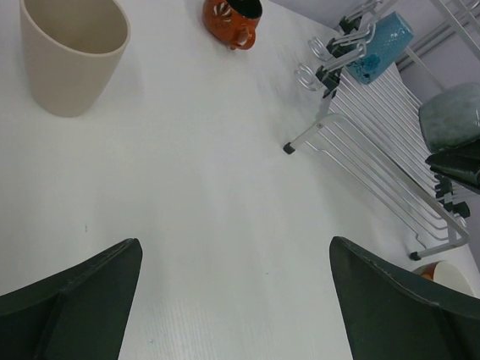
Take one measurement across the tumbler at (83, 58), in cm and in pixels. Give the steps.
True span ~ 7.8 cm
Opposite edges: (24, 58), (120, 58)
Span in the image = 120 - 24 = 96 px
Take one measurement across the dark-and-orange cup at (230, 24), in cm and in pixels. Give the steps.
True span ~ 7.6 cm
Opposite edges: (204, 24), (257, 24)
Span in the image = 257 - 204 = 53 px
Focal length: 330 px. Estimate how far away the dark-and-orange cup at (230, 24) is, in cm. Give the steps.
Distance from the camera = focal length * true span / span in the image = 330 * 7.6 / 53 = 47.3 cm
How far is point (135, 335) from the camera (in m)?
0.290
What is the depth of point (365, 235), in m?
0.512
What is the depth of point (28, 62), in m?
0.267
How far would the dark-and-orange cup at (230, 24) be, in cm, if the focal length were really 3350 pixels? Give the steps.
Distance from the camera = focal length * true span / span in the image = 3350 * 7.6 / 53 = 480.4 cm
